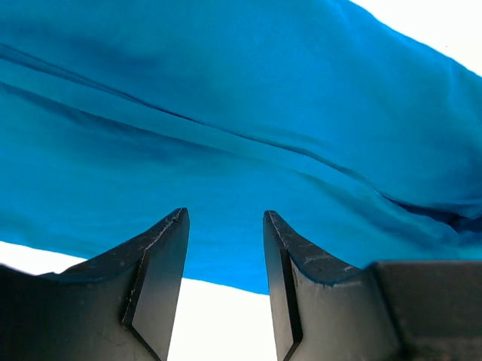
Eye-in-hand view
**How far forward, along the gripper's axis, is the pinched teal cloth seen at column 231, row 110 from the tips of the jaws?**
~61 millimetres

